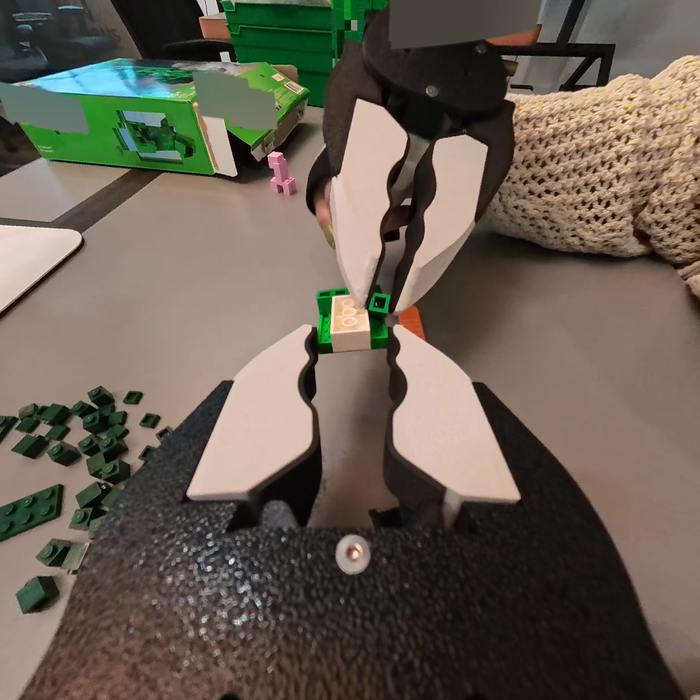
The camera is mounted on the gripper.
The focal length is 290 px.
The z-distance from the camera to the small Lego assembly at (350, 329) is 12.0 centimeters.
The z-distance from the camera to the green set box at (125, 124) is 35.0 centimeters.
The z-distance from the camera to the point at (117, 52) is 262.1 centimeters.
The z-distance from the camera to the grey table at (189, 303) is 23.7 centimeters.
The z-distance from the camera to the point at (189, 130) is 34.1 centimeters.
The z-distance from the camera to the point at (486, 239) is 29.1 centimeters.
